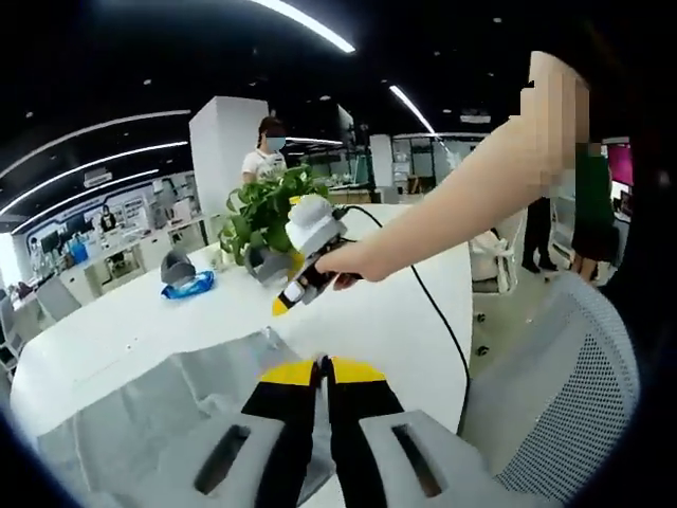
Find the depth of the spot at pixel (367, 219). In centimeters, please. 117.5
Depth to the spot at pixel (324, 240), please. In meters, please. 0.285
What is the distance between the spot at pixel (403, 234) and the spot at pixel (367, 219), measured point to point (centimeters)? 96.6
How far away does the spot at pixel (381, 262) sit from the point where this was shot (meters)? 0.254
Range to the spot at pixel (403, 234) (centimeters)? 23.2
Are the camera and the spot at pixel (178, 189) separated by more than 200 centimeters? Yes.
